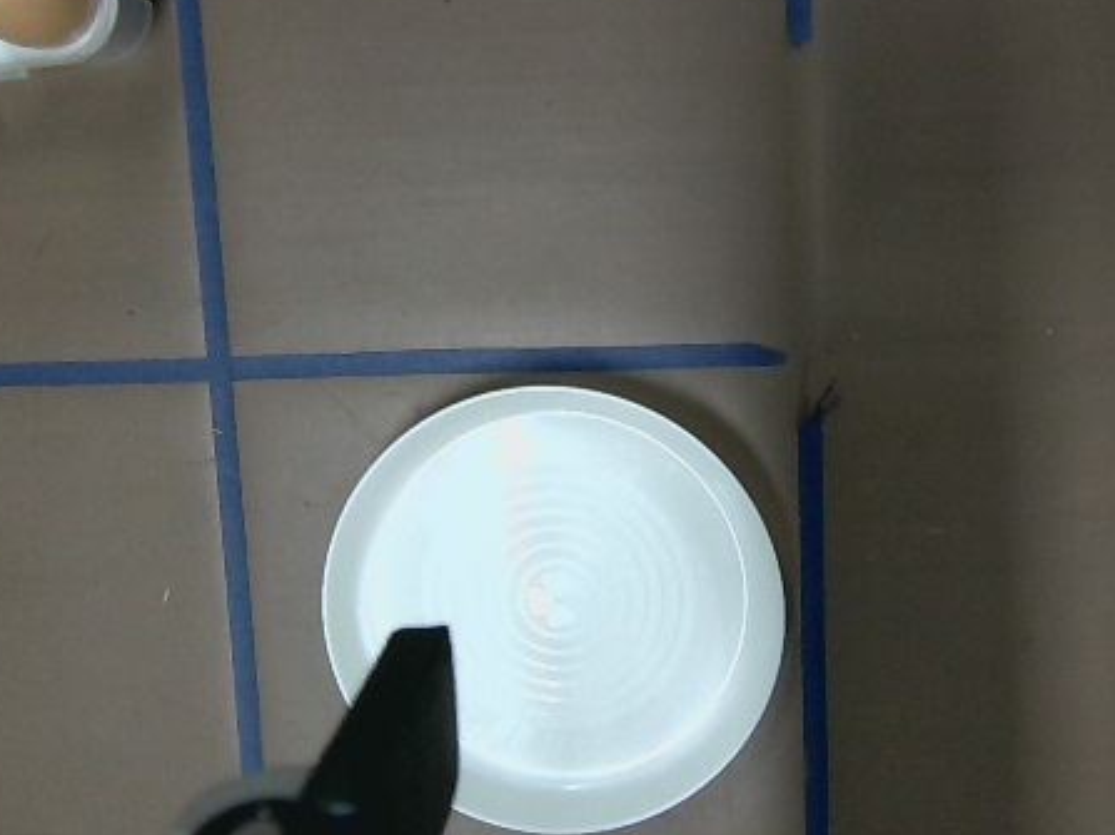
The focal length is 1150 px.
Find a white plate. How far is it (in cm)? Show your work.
Position in the image: (550, 519)
Edge pixels: (395, 442), (721, 768)
Size in pixels = sqrt((721 - 395)^2 + (768 - 442)^2) = 461 px
Real size ≈ 18.4 cm
Distance from the camera = focal length * real size / size in pixels = 1150 * 18.4 / 461 = 45.9 cm
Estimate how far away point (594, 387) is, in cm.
46.0
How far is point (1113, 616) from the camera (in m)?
0.46
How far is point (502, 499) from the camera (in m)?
0.46
